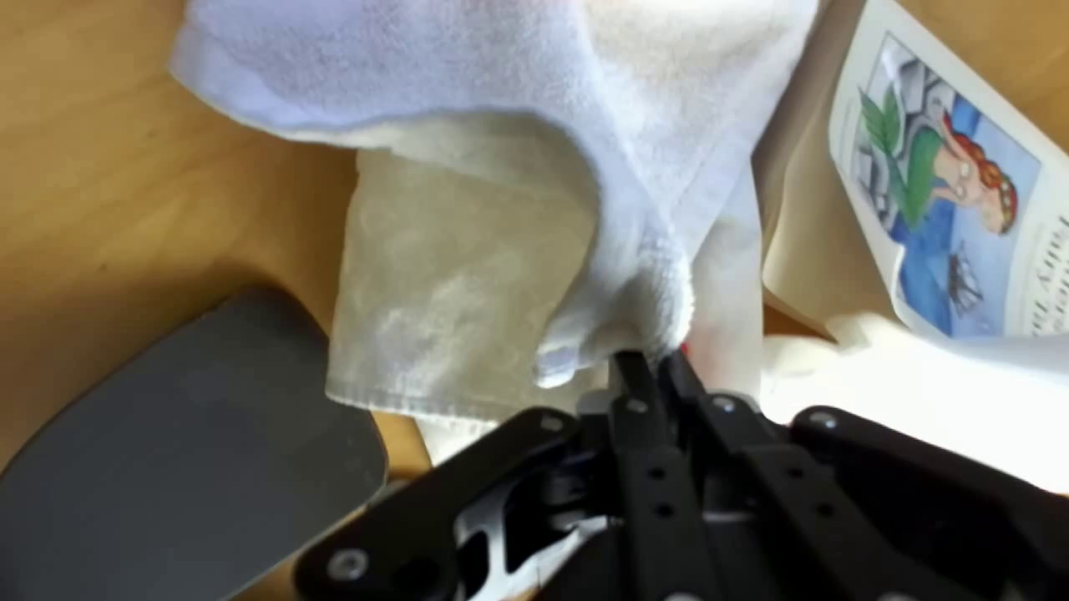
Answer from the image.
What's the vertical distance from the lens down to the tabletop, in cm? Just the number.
22.8
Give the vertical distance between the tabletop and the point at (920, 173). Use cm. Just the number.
3.1
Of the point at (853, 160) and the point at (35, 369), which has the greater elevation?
point at (853, 160)
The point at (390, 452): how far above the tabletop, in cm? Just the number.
0.0
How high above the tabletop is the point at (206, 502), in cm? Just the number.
2.2
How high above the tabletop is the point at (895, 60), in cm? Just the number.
2.4
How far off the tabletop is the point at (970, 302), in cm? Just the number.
4.1
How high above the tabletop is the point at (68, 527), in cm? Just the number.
3.3
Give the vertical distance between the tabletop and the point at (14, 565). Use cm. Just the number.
3.9
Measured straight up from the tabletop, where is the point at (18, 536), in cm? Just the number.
3.7
